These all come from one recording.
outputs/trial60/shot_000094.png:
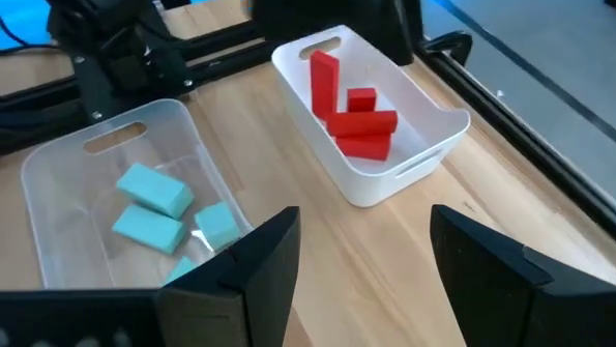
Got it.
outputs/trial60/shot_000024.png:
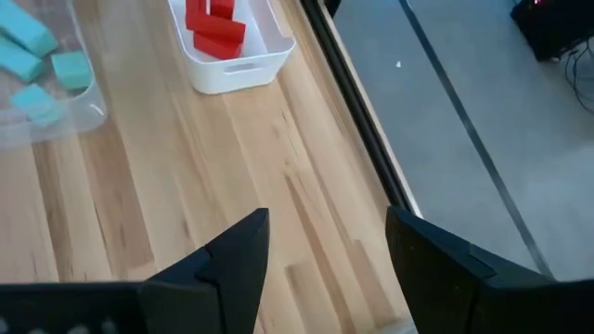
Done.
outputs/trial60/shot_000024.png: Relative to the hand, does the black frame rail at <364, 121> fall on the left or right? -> right
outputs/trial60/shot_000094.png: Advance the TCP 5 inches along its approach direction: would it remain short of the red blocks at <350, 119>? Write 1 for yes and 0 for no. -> 1
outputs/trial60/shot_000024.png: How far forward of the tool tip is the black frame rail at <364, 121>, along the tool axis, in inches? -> around 14.5 inches
